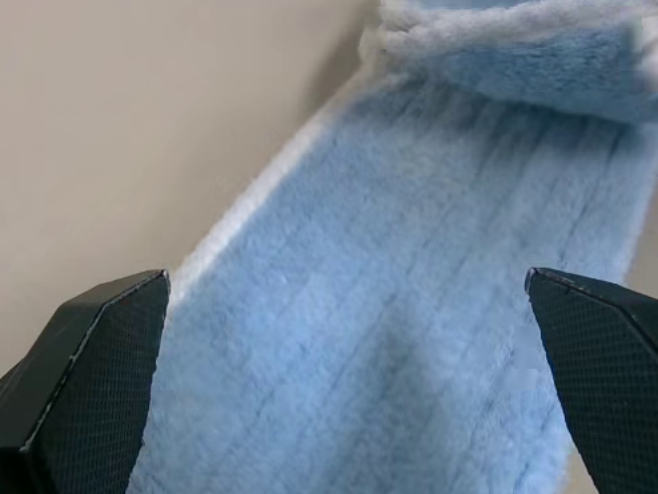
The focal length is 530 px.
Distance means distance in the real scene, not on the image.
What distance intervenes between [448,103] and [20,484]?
6.41 inches

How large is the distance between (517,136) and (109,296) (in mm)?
140

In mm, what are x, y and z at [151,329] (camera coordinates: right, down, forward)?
(-32, 15, 93)

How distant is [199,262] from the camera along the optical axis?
144 mm

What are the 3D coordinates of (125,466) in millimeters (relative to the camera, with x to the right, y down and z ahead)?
(-31, 33, 78)

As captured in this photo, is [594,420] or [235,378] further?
[235,378]

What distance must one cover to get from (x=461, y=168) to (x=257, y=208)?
6.5 centimetres

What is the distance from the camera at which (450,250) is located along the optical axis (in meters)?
0.149

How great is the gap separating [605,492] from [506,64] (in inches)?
4.22

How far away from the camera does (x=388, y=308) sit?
0.455ft

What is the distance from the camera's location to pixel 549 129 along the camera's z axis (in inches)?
6.86

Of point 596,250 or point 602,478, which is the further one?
point 596,250

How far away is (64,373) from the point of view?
62 mm

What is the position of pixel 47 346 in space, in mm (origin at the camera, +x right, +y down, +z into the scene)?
(-37, 13, 66)

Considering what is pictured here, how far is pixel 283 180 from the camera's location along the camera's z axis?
161 millimetres

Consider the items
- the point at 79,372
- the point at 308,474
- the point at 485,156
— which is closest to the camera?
the point at 79,372

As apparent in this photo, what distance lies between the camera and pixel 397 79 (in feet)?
0.610

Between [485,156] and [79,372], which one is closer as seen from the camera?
[79,372]

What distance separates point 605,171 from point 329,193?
0.286ft

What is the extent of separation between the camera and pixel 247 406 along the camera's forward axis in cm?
12.3

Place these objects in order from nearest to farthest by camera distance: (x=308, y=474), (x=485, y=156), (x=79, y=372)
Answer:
1. (x=79, y=372)
2. (x=308, y=474)
3. (x=485, y=156)

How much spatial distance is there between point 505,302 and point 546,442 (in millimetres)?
36

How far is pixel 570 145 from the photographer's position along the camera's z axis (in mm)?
172
